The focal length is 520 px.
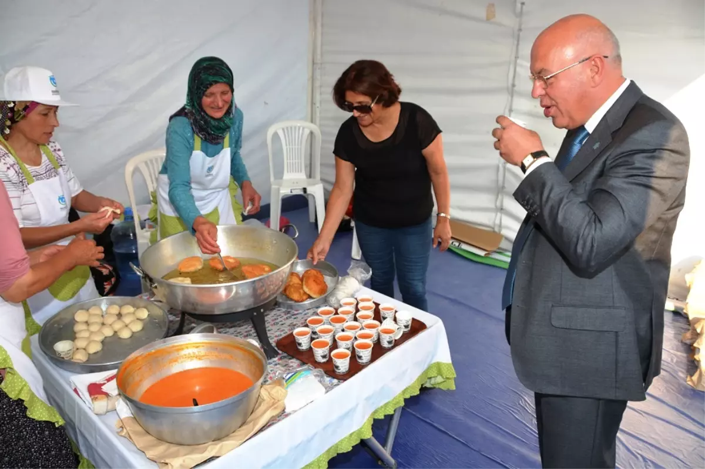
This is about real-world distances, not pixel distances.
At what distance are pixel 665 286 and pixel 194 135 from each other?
2035 millimetres

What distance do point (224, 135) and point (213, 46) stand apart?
2714mm

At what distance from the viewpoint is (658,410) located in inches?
109

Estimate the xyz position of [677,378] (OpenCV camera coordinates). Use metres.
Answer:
(1.92, 0.86, 3.06)

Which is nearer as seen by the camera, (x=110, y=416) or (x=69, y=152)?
(x=110, y=416)

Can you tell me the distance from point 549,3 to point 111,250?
4.06 m

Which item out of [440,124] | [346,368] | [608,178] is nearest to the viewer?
[608,178]

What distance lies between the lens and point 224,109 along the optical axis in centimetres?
246

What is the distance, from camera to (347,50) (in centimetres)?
561

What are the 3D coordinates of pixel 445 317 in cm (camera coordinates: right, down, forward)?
(67, 60, 374)

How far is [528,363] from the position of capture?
1.52 metres

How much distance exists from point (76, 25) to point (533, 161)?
12.9 ft

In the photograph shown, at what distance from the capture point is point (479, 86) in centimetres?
468

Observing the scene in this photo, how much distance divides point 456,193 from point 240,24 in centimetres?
269

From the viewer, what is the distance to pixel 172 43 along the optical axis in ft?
15.0

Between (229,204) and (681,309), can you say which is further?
(681,309)

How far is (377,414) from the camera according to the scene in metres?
1.85

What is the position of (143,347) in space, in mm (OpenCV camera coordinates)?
(-586, 317, 1444)

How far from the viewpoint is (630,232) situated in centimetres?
124

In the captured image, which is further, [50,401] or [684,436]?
[684,436]

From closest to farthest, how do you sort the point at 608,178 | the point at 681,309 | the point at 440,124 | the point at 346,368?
the point at 608,178
the point at 346,368
the point at 681,309
the point at 440,124

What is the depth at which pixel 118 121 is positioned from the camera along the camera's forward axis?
4395 millimetres

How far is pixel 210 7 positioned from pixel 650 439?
4728 millimetres
